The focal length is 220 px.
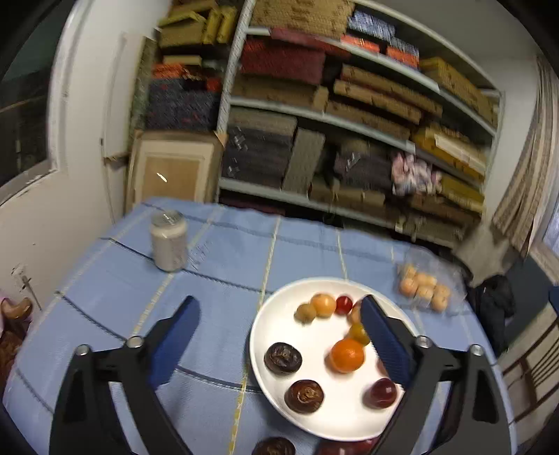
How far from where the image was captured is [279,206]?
54.33 inches

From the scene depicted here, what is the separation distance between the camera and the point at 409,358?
2.47 inches

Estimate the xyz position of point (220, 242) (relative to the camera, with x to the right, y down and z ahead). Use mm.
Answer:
(-123, 7, 434)

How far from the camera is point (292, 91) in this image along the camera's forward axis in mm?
967

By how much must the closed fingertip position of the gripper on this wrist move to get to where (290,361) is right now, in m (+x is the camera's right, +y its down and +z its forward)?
(0.012, 0.108, 0.091)

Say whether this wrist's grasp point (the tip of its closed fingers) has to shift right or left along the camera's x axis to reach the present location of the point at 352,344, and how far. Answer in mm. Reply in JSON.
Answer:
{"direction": "right", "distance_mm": 90}

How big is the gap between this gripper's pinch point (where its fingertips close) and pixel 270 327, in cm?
16.1

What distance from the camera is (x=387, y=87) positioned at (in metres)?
0.933

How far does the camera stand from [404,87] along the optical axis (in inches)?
35.97

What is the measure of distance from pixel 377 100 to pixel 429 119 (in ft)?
1.695

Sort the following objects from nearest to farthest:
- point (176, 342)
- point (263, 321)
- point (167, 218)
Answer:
point (176, 342) → point (263, 321) → point (167, 218)

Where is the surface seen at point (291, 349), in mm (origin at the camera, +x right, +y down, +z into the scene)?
(14, 133, 236)

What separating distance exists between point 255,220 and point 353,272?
0.263 meters

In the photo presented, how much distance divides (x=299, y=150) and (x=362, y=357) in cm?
116.7

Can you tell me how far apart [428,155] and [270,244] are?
125.1 centimetres

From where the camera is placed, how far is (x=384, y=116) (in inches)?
39.72

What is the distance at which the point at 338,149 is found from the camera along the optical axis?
1.195 meters

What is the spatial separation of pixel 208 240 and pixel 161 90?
1326 mm

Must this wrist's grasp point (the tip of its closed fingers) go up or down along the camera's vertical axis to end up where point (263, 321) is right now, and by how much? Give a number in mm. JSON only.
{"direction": "down", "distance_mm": 73}

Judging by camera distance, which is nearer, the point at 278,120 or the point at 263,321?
the point at 263,321

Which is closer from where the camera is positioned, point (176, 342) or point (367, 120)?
point (176, 342)

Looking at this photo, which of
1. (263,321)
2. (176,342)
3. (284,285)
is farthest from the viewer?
(284,285)

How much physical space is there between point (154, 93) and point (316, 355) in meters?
1.649

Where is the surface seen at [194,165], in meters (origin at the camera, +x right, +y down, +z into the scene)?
(-0.495, -0.419, 1.117)

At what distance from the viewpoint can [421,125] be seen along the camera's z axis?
106.2 centimetres

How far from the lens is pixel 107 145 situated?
89.8 cm

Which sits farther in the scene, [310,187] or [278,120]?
[310,187]
